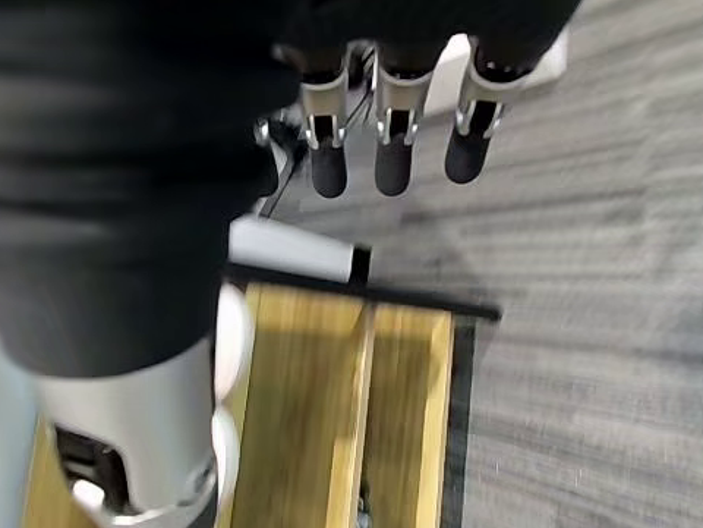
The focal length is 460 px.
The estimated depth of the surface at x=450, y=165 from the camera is 0.19 m.
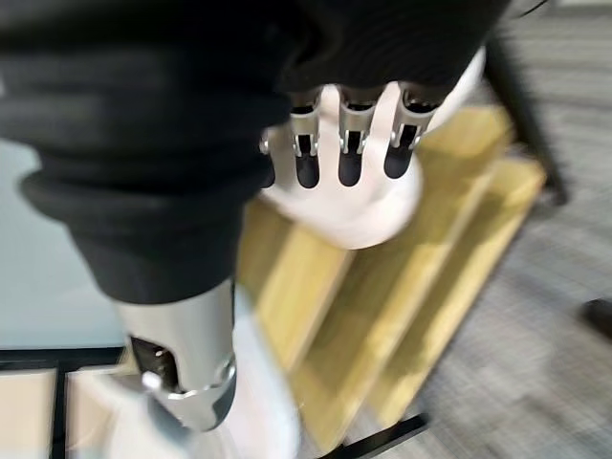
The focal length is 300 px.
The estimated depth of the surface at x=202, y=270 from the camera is 0.06 m.
